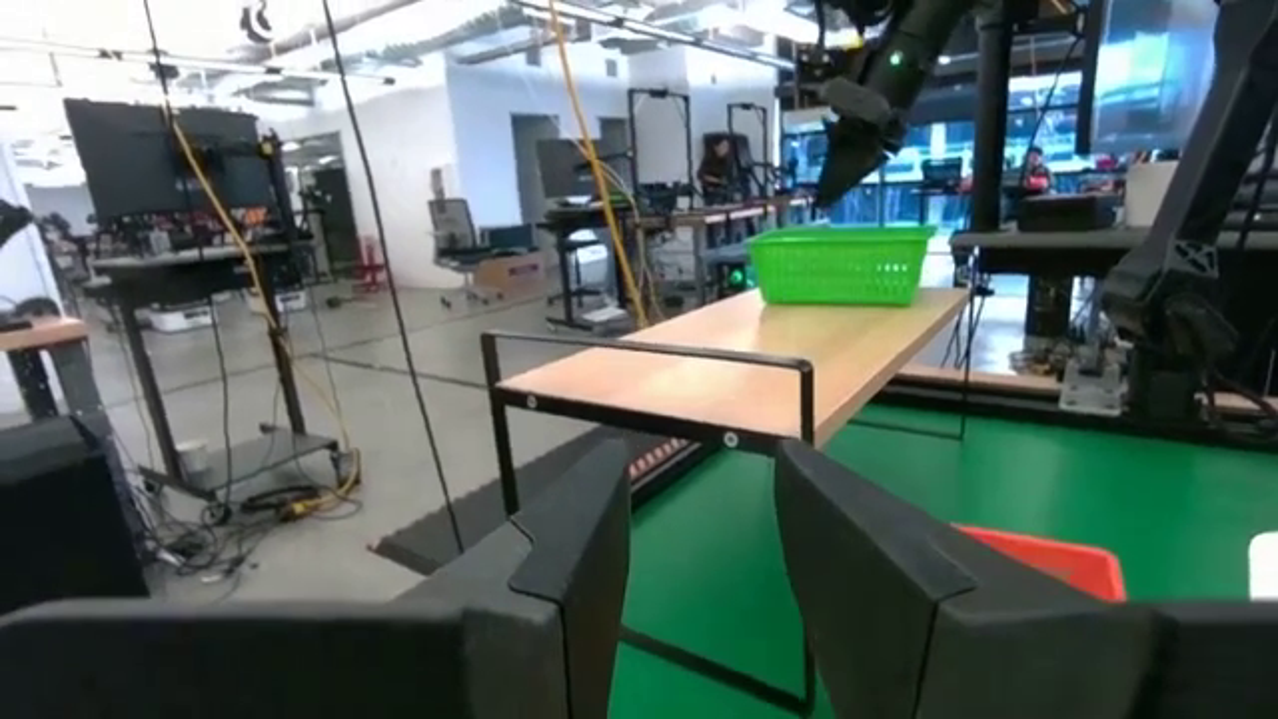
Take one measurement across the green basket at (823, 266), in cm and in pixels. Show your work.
Actual size ≈ 13.3 cm
Edge pixels: (755, 266), (921, 266)
Apparent size = 921 - 755 = 166 px
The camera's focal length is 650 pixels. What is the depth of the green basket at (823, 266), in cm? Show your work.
Distance = focal length * actual size / apparent size = 650 * 13.3 / 166 = 52.1 cm
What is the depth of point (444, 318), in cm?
509.9
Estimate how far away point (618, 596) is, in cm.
9.0
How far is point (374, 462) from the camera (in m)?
3.04
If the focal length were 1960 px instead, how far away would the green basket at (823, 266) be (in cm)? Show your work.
Distance = focal length * actual size / apparent size = 1960 * 13.3 / 166 = 157.0 cm
